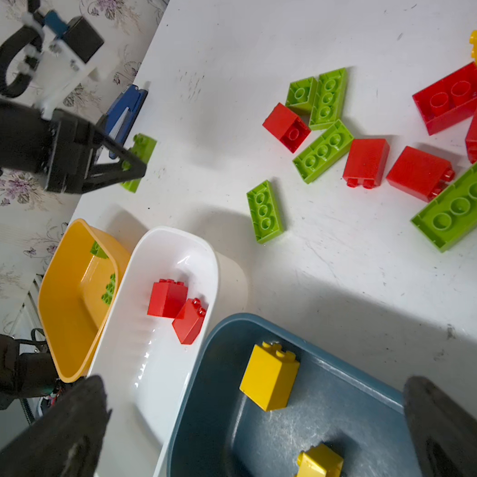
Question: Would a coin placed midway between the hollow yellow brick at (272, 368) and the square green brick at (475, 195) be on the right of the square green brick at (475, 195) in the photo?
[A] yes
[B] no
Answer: [B]

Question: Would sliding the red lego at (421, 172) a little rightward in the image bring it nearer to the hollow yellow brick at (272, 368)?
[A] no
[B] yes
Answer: [A]

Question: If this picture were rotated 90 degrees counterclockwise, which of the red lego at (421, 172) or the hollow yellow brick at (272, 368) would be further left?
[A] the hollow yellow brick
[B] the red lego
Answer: [B]

